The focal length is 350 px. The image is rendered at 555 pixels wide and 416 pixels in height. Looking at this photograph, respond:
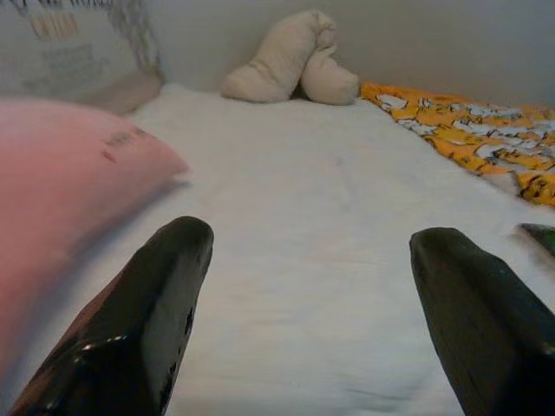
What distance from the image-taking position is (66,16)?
2.405 ft

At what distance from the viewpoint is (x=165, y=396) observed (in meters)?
0.073

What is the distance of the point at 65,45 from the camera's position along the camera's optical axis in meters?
0.719

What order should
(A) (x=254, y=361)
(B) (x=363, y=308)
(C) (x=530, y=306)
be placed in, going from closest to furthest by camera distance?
(C) (x=530, y=306)
(A) (x=254, y=361)
(B) (x=363, y=308)

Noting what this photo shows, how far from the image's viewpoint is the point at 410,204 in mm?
568

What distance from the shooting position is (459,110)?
3.913 feet

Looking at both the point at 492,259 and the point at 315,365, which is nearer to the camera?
the point at 492,259

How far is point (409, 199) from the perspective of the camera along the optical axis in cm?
58.1

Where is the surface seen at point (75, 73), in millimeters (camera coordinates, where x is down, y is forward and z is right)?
(-290, 750, -435)

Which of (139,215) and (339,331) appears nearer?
(339,331)

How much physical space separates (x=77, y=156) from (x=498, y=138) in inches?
37.73

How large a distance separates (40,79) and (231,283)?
1.840 ft

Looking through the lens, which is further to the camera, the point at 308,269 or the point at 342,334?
the point at 308,269

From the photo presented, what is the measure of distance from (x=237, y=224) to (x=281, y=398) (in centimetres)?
23.4

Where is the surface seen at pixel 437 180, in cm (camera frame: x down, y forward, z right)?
(-5.4, 66.1, 29.2)

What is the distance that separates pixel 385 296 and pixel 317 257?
89mm

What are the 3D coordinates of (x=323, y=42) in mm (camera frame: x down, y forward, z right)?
(-555, 1171, 142)

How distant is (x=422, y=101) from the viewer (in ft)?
4.103

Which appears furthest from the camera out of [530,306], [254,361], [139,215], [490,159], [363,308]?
[490,159]

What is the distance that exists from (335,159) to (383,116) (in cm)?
45.9

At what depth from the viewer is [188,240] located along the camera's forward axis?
0.292 feet

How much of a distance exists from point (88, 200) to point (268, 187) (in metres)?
0.291

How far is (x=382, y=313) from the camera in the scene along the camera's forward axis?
13.71 inches
